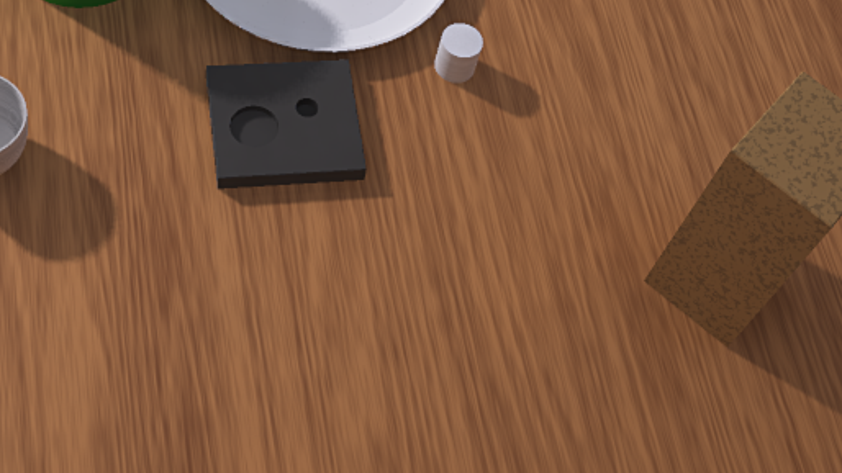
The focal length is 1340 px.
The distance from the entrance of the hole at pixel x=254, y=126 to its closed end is 5 millimetres.
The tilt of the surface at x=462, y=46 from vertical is 89 degrees.
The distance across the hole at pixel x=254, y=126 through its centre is 28 millimetres.
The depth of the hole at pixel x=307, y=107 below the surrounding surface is 7 millimetres.
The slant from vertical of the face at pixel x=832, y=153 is 90 degrees.
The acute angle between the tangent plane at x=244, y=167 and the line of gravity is 88 degrees.
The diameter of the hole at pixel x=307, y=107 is 13 millimetres.
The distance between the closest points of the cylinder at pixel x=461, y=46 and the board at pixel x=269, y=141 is 54 millimetres.
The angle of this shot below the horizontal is 60 degrees.
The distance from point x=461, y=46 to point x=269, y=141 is 128 millimetres.
